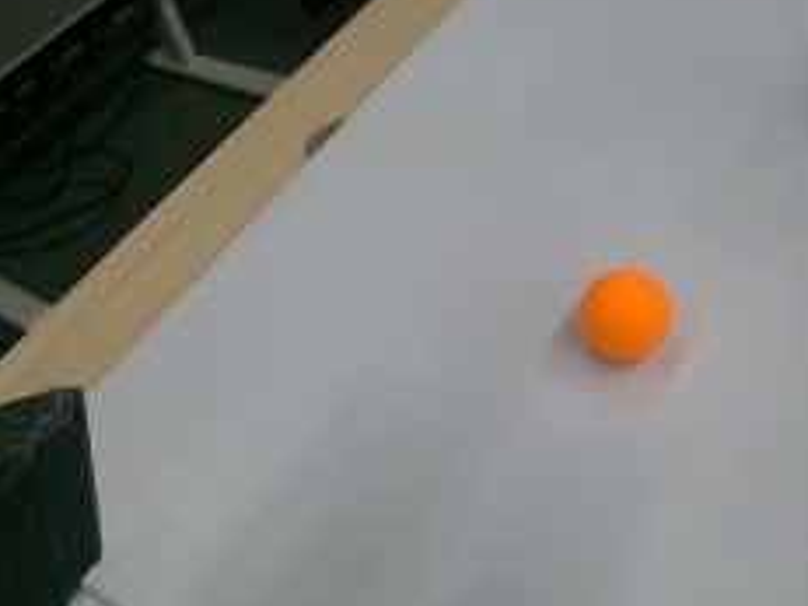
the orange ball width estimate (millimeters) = 38
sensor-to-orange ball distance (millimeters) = 326
